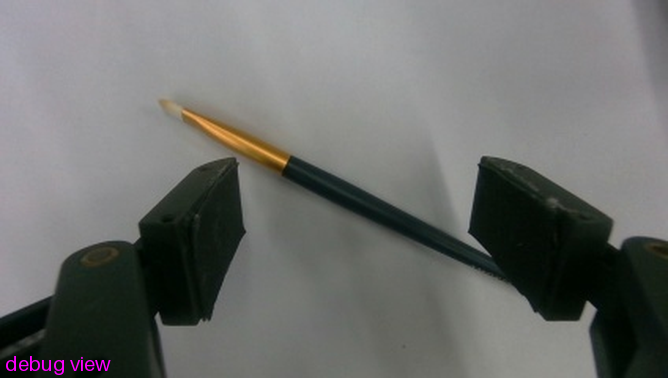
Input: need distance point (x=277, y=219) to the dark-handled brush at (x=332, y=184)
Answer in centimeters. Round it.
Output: 2 centimetres
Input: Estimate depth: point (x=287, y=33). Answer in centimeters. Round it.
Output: 11 centimetres
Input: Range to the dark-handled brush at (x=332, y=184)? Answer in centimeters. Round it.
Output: 11 centimetres
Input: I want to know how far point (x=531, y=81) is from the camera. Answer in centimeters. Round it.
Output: 12 centimetres
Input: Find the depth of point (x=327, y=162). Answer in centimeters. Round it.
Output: 12 centimetres
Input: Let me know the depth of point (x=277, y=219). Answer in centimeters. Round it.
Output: 12 centimetres
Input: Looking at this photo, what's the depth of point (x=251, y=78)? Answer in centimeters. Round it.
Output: 11 centimetres
